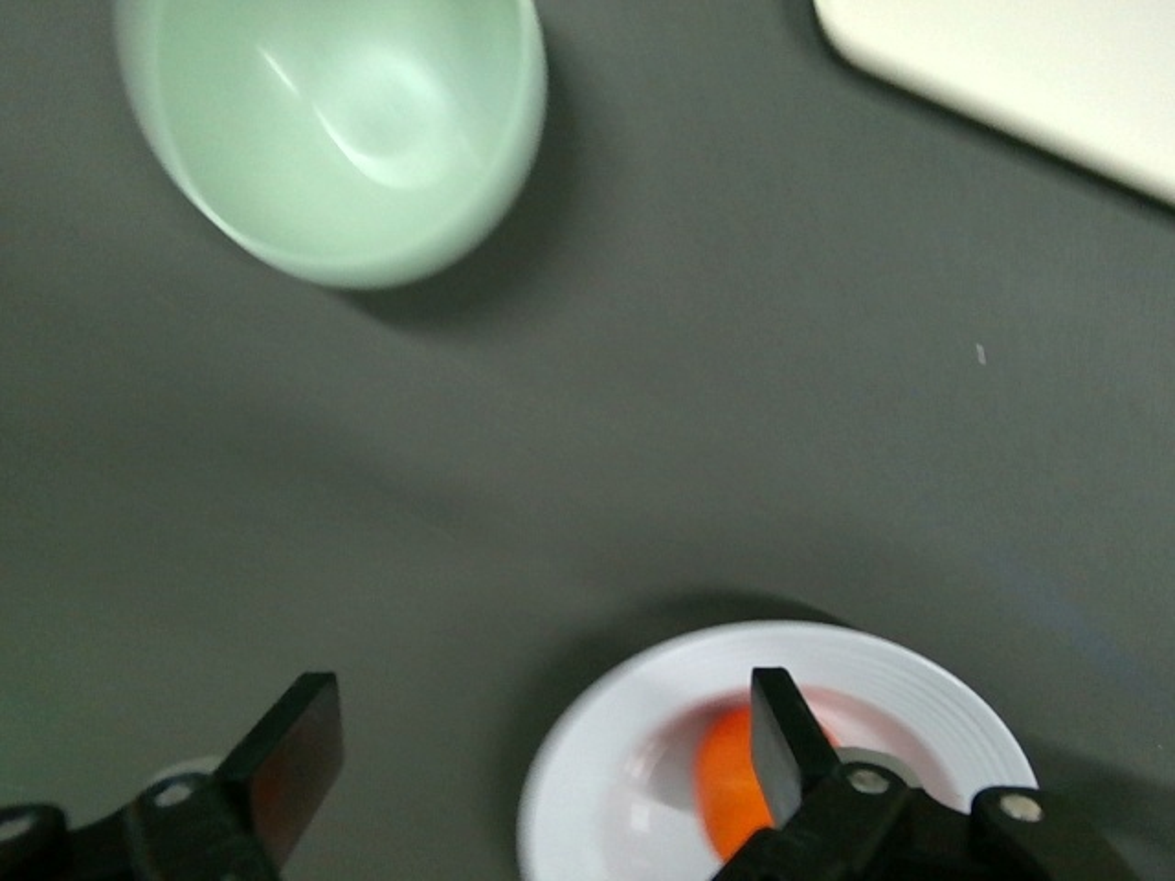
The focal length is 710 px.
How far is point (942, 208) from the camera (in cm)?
27.6
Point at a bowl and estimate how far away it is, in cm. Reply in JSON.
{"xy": [340, 129], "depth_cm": 27.8}
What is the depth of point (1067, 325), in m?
0.282
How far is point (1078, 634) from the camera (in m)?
0.309
